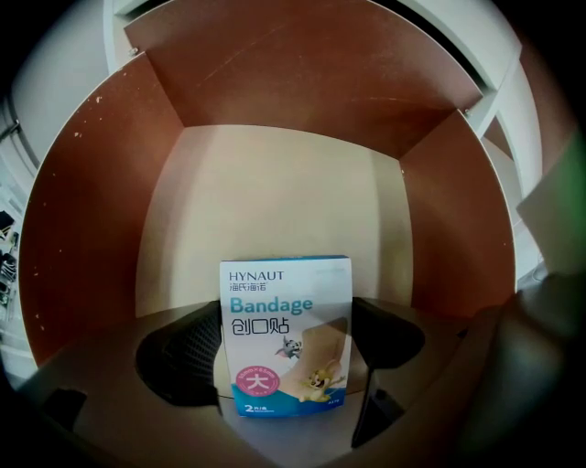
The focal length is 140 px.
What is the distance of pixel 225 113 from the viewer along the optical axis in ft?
0.34

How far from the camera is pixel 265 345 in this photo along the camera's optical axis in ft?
0.28

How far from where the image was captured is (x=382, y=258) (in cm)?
11.5

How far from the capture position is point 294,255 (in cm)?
10.7

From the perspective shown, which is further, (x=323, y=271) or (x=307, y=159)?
(x=307, y=159)

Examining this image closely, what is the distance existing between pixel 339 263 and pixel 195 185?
139mm

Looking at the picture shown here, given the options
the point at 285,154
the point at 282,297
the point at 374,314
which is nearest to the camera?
the point at 374,314

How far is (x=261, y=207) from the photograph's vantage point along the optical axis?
0.11m

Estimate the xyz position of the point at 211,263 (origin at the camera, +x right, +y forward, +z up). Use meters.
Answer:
(-0.062, 0.099, -0.023)

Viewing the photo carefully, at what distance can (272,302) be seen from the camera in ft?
0.30

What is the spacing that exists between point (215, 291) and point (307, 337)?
79mm

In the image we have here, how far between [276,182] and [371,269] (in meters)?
0.11

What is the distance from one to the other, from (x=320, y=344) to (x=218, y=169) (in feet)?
0.56

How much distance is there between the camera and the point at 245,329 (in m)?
0.09

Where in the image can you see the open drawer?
(88,228)

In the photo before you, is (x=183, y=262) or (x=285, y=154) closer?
(x=183, y=262)

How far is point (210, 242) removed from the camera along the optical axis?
0.331 ft

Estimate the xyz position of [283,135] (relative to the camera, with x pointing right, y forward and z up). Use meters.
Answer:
(-0.008, 0.122, 0.101)

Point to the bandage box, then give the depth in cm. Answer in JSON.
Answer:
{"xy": [283, 302], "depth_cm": 9.3}
